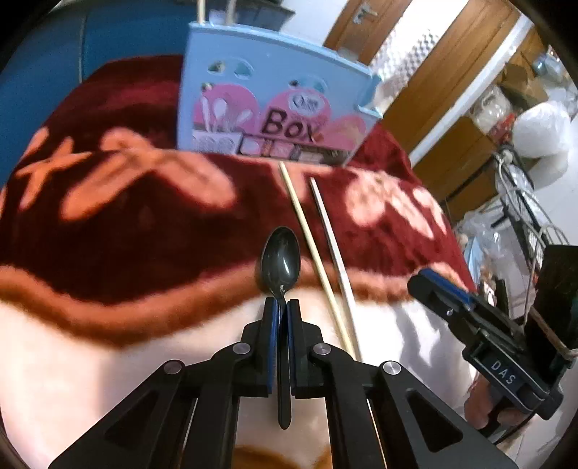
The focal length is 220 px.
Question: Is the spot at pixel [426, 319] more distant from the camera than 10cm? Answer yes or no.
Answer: yes

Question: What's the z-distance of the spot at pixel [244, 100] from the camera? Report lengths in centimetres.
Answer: 13.8cm

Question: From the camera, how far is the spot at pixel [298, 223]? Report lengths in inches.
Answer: 6.4in

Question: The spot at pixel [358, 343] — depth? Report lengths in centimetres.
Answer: 13.2cm

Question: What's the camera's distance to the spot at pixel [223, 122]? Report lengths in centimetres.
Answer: 15.2cm

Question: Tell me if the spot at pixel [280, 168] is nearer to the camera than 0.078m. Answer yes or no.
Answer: no

